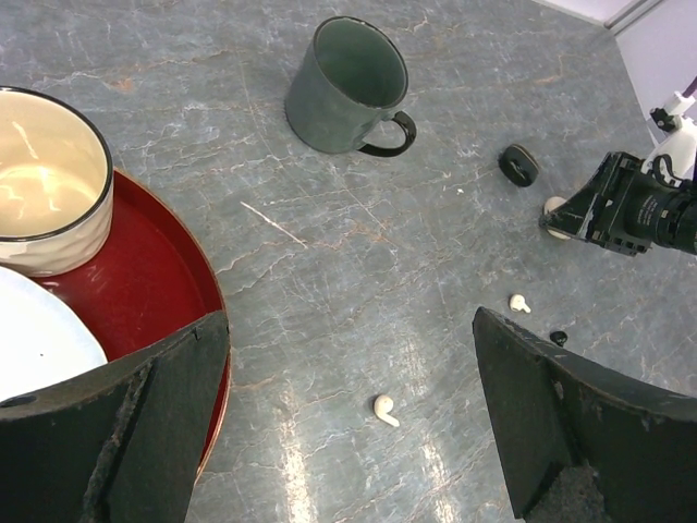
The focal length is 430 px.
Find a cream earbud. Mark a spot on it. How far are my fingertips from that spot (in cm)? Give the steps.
Where the fingertips would meet: at (350, 316), depth ~ 14.9 cm
Cream earbud: at (383, 405), depth ~ 36.7 cm
Forward = object depth - fingertip depth = 36.7 - 14.9 = 21.8 cm
Right of the fingertips ~ 2.7 cm
Down from the fingertips ~ 10.4 cm
Distance = sqrt(forward**2 + right**2 + down**2) = sqrt(21.8**2 + 2.7**2 + 10.4**2) = 24.3 cm
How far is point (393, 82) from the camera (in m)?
0.385
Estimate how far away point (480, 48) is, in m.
0.593
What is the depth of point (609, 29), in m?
0.829
